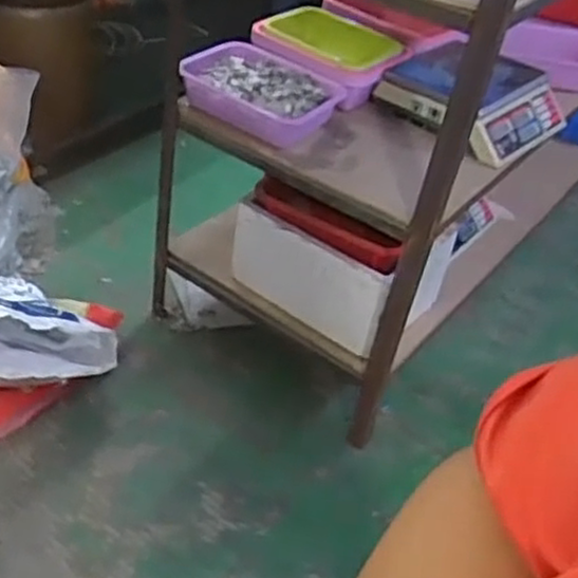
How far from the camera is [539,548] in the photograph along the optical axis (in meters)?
0.31

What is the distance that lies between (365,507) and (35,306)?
2.536 ft

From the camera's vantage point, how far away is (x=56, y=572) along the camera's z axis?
1358 millimetres

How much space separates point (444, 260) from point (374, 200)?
0.45 m

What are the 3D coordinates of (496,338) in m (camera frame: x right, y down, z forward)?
(0.482, 0.113, 1.864)

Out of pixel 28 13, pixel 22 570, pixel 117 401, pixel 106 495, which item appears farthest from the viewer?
pixel 28 13

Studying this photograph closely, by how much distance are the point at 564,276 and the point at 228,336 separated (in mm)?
850

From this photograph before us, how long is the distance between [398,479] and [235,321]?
510 millimetres

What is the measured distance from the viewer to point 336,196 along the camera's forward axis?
1329 millimetres

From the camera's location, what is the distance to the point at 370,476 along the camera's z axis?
1537 mm

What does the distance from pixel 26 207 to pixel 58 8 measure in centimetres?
60.8

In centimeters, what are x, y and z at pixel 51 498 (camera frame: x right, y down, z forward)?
(-46.1, 40.4, 146.8)

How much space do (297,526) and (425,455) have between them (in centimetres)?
30.6

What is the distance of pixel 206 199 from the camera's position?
7.171 feet

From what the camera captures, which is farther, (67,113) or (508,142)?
(67,113)

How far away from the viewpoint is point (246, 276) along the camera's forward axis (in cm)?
162.0

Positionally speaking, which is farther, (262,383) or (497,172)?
(262,383)

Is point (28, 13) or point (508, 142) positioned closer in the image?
point (508, 142)

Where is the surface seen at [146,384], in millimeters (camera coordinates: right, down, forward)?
(-314, 208, 1671)

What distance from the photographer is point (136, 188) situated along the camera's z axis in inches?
87.39

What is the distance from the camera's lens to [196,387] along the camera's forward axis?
1664 mm

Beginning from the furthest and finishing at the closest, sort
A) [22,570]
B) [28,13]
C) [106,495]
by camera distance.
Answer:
[28,13] → [106,495] → [22,570]

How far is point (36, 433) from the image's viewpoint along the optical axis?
156.8 centimetres
